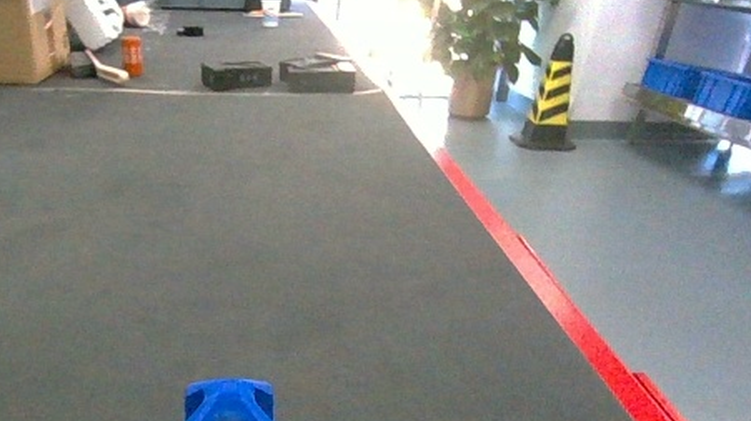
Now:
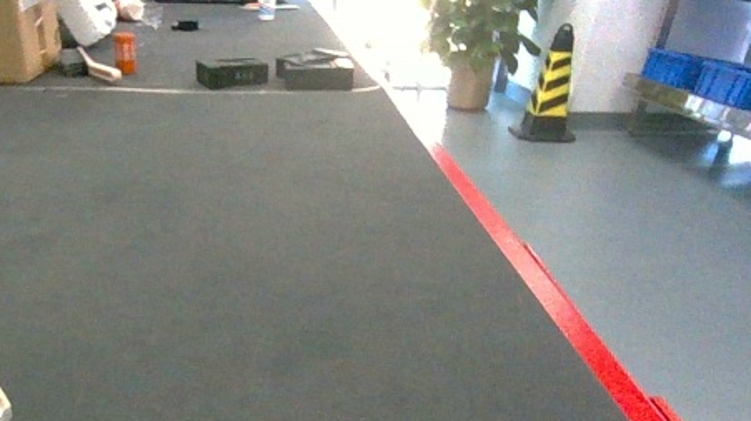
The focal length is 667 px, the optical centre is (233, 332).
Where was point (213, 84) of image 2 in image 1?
[218, 86]
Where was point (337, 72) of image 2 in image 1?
[339, 75]
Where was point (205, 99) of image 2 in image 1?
[210, 99]
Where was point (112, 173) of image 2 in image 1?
[120, 168]
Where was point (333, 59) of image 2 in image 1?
[336, 62]
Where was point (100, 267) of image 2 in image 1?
[110, 253]
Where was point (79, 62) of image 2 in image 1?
[87, 64]
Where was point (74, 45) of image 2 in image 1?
[82, 48]
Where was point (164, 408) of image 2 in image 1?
[171, 378]
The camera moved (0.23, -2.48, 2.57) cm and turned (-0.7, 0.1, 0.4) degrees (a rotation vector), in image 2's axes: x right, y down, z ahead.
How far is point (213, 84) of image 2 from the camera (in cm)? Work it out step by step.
Match in image 1: (218, 86)
Lens distortion: small
With the camera's turn undone = (218, 86) rotated by (0.7, -0.1, -0.4) degrees = (215, 77)
Disparity in y = 77 - 84 = -7 px, too small to triangulate
Estimated depth: about 138.1 cm
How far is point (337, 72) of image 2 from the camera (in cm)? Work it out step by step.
Match in image 1: (339, 75)
Lens distortion: small
With the camera's turn undone = (339, 75) rotated by (0.7, -0.1, -0.4) degrees = (336, 65)
Disparity in y = 65 - 72 = -7 px, too small to triangulate
Estimated depth: about 135.5 cm
